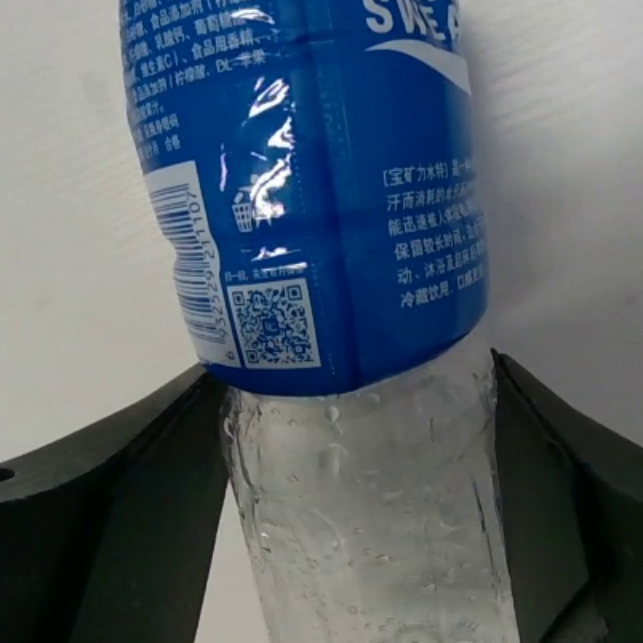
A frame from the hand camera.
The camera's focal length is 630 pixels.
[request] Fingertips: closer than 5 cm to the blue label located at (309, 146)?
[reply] Nope.
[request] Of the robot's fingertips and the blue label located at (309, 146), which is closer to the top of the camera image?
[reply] The blue label located at (309, 146).
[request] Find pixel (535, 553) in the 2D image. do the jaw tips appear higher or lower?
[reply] Higher.
